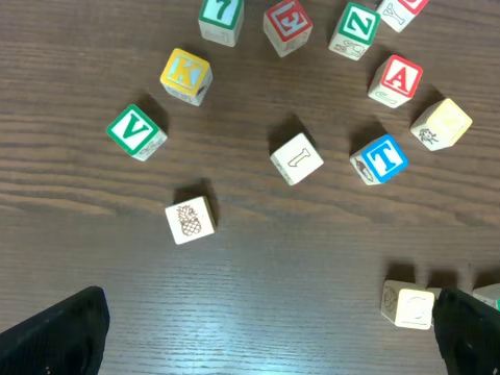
After rotating the image a quarter turn to the left, would the white picture cube at (297,159) sit above or below the red-faced cube at (398,74)?
Below
Which way do you tap the red-faced cube at (398,74), left or right in this view, to close the gap between it and the white picture cube at (297,159)?
Left
If you swept your eyes down from the top edge of the picture, which of the red-faced cube at (398,74) or the white picture cube at (297,159) would you come to first?
The red-faced cube
If a printer prints this photo starting from its bottom edge, which of the white picture cube at (297,159) or the red-faced cube at (398,74) gets printed first?
The white picture cube
